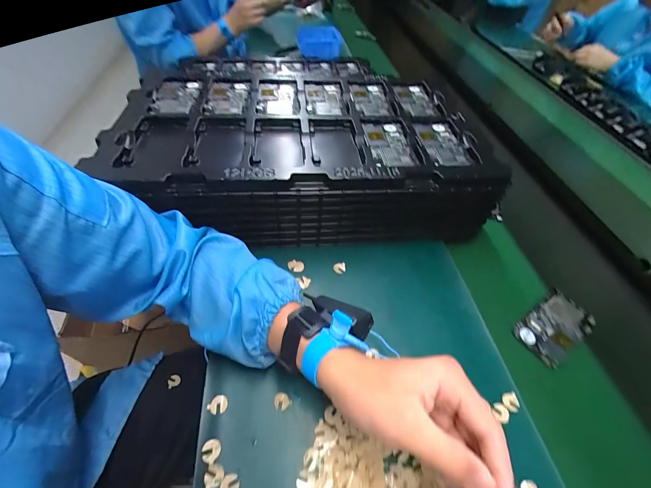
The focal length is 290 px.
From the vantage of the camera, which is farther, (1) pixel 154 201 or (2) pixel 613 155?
(2) pixel 613 155

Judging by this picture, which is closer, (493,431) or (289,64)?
(493,431)

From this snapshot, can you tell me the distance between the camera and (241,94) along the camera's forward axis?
0.517m

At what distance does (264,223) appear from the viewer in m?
0.422

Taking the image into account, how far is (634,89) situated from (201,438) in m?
1.664

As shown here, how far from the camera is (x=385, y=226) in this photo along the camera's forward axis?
44.9cm

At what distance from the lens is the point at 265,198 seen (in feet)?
1.260

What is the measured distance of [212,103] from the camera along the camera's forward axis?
1.588ft

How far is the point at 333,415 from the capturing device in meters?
0.316

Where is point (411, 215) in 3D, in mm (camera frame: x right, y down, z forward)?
(128, -43, 436)

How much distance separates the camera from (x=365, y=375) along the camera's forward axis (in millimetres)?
239

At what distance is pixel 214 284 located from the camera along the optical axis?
1.084ft

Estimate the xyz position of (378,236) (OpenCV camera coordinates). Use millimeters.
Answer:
(85, -12, 467)

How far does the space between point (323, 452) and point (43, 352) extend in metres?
0.269

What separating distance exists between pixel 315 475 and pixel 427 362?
0.539 feet

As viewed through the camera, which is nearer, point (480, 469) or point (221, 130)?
point (480, 469)

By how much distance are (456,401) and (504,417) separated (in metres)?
0.172

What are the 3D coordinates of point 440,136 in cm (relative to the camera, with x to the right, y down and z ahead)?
(18.9, -17.6, 48.1)

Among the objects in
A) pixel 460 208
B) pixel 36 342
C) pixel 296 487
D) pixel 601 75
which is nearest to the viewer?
pixel 36 342

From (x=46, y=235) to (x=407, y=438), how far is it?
30.8 cm

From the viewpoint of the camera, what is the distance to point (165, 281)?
0.335 meters

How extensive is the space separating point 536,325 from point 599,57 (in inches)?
52.39

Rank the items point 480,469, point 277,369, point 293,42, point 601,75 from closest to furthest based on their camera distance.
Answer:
point 480,469 < point 277,369 < point 293,42 < point 601,75
